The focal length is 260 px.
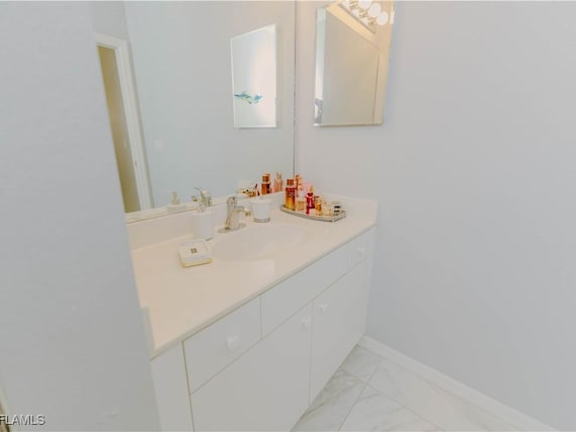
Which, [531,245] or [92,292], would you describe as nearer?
[92,292]

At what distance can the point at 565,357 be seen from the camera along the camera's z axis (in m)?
0.98

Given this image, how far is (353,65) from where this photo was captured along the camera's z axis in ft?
4.13

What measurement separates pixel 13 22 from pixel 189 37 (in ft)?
3.27

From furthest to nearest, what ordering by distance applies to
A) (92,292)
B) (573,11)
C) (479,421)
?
(479,421), (573,11), (92,292)

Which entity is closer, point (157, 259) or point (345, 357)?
point (157, 259)

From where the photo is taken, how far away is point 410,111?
1130mm

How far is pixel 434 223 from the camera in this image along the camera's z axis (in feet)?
3.83

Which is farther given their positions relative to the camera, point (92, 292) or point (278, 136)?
point (278, 136)

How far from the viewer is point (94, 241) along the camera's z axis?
1.15 ft

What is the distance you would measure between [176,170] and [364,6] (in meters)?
1.10

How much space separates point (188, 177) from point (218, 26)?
2.29 feet

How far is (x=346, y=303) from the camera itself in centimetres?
121

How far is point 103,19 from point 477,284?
5.59 feet

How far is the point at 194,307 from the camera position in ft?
2.09

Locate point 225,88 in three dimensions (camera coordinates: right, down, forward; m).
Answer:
(-0.29, -0.60, 1.25)

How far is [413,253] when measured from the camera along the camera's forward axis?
1257mm

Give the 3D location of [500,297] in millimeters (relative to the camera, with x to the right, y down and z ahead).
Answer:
(901, 347, 1070)

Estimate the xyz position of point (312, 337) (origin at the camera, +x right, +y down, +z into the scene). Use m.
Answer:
(0.10, 0.47, 1.01)

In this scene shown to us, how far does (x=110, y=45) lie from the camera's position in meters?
0.87

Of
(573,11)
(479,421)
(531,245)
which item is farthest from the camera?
(479,421)

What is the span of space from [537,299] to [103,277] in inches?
55.5

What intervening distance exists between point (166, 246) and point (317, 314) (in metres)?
0.64
